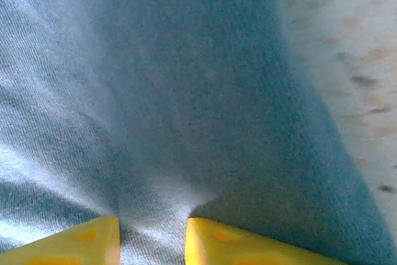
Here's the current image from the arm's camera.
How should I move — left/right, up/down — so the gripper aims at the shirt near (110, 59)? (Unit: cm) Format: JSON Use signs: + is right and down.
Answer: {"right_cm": -1.1, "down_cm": -4.3}
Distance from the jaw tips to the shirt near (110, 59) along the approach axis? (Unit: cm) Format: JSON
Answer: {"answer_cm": 1.3}
